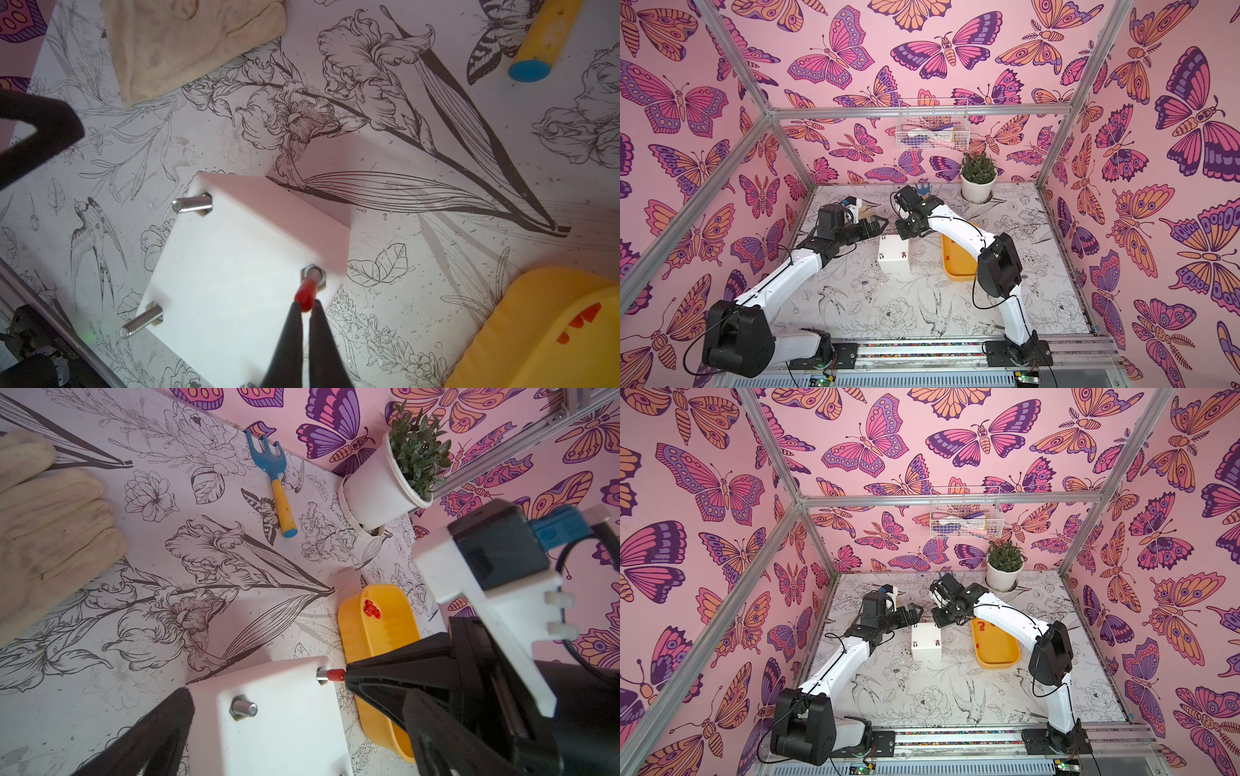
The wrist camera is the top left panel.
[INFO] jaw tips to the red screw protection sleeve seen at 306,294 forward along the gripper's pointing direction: 0.006 meters
